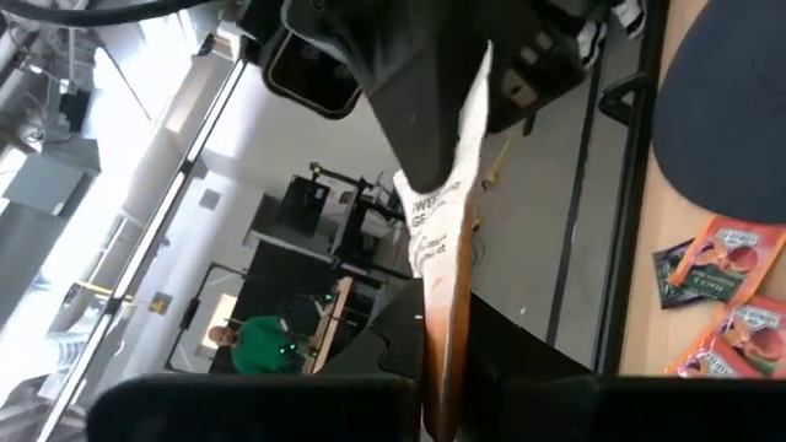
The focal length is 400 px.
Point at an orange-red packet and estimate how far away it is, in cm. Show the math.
Pixel: (732, 252)
Edges: (705, 296), (750, 222)
Size in pixels = √((750 - 705)² + (296 - 222)²) = 87 px
True size ≈ 7.3 cm
Distance = focal length × true size / size in pixels = 400 × 7.3 / 87 = 33.6 cm
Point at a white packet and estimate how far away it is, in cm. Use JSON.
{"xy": [437, 210], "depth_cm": 9.8}
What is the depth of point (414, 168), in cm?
11.0
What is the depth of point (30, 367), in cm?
301.3
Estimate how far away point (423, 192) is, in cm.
10.7
